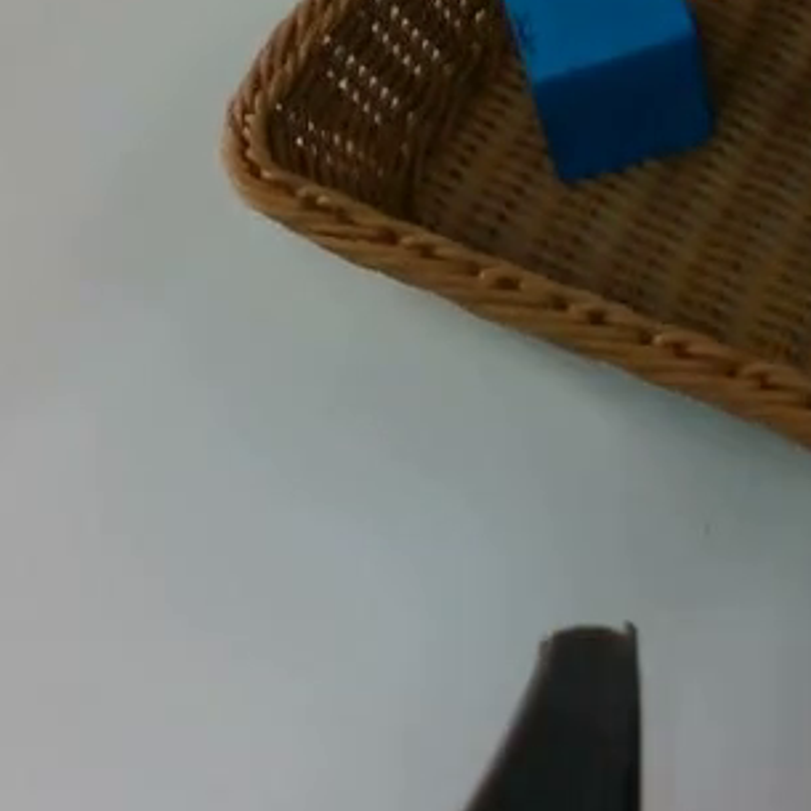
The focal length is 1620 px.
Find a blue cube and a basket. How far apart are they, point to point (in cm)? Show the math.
Blue cube: at (604, 49), depth ≈ 45.3 cm
Basket: at (541, 299), depth ≈ 41.4 cm
Difference across the image ≈ 7.2 cm
Depth difference = 45.3 - 41.4 = 3.9 cm
Total distance = sqrt(difference across the image^2 + depth difference^2) = sqrt(7.2^2 + 3.9^2) = 8.2 cm
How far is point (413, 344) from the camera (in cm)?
48.6
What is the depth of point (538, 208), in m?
0.492
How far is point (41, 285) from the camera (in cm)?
51.9
